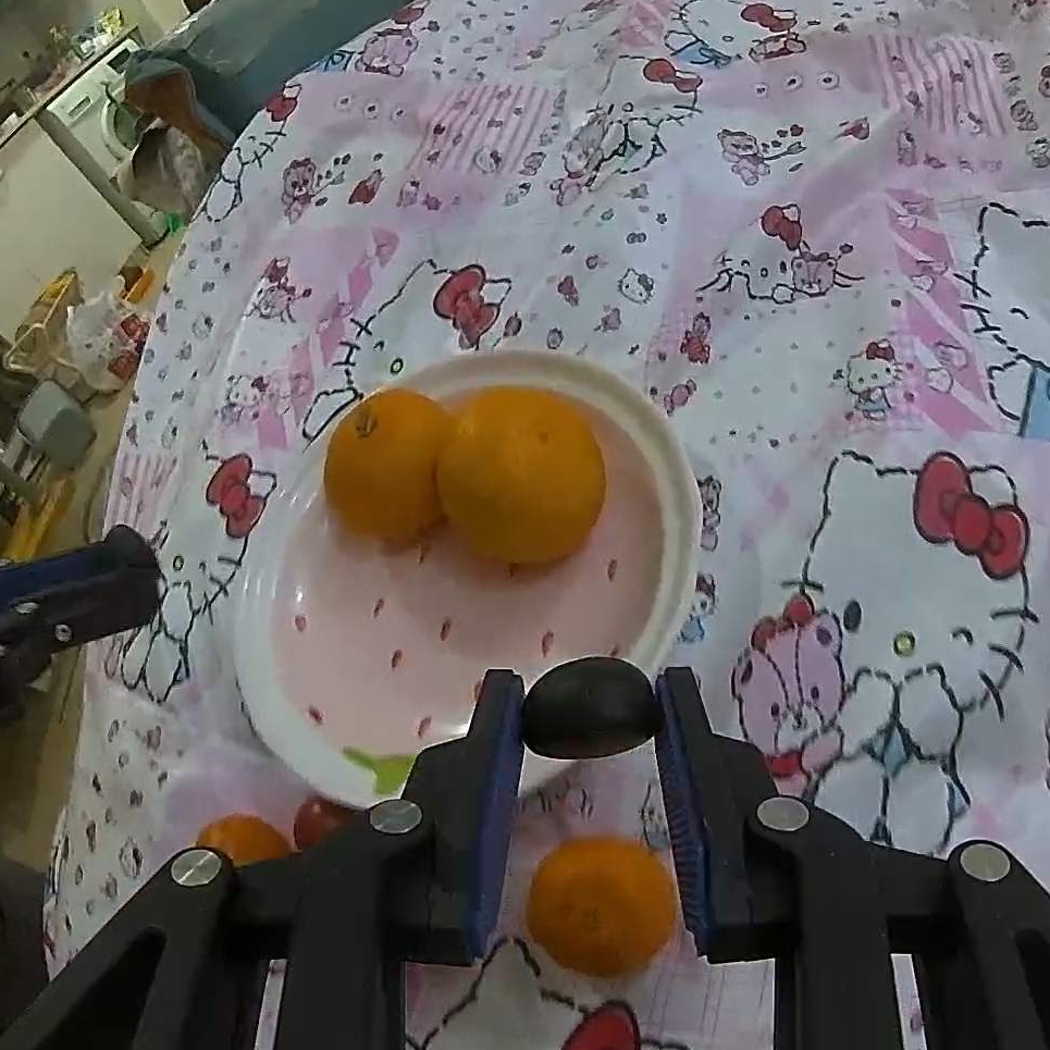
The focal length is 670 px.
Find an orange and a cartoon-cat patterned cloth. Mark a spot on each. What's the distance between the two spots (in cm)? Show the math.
Orange: at (521, 461), depth ~ 22.7 cm
Cartoon-cat patterned cloth: at (1041, 305), depth ~ 22.5 cm
Offset in the image plane ~ 22.5 cm
Depth offset = 22.7 - 22.5 = 0.2 cm
Distance = sqrt(offset in the image plane**2 + depth offset**2) = sqrt(22.5**2 + 0.2**2) = 22.5 cm
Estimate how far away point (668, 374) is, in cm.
27.3
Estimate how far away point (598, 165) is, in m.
0.360
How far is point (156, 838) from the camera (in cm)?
23.4
